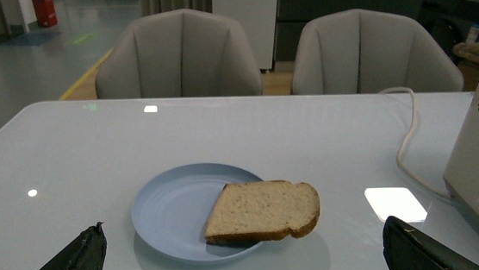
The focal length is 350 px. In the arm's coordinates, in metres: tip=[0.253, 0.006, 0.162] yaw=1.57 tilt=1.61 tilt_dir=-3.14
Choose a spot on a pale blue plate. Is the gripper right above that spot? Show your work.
Pale blue plate: at (173, 211)
Spot straight below the gripper: below the image
Offset right in the image ≈ -0.042 m
Offset up in the image ≈ 0.306 m
Image right, in the arm's axes = (cos(yaw), sin(yaw)) = (cos(1.57), sin(1.57)) = (0.001, 1.000)
Image up, in the arm's axes = (-sin(yaw), cos(yaw)) = (-1.000, 0.001)
Move = offset right × image right + offset up × image up = -0.042 × (0.001, 1.000) + 0.306 × (-1.000, 0.001) = (-0.306, -0.042) m
Goal = tip + move = (0.253, 0.006) + (-0.306, -0.042) = (-0.053, -0.036) m
Length of the move = √((-0.306)² + (-0.042)²) = 0.309 m
Lined up (within 0.02 m)? 0.309 ≥ 0.02, so no
